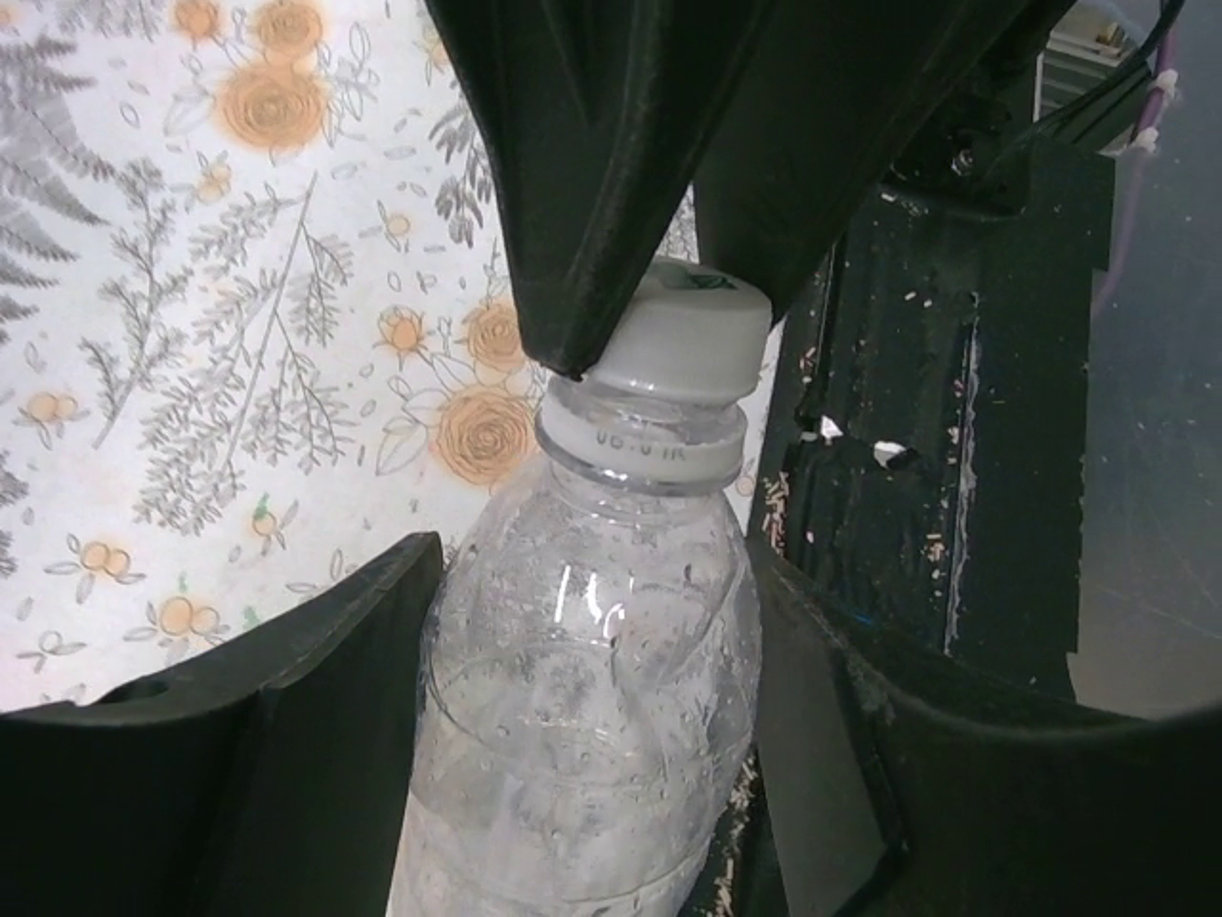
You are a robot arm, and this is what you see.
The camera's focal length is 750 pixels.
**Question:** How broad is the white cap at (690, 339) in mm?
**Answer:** Around 19 millimeters

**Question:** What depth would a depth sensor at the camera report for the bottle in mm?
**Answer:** Around 107 millimeters

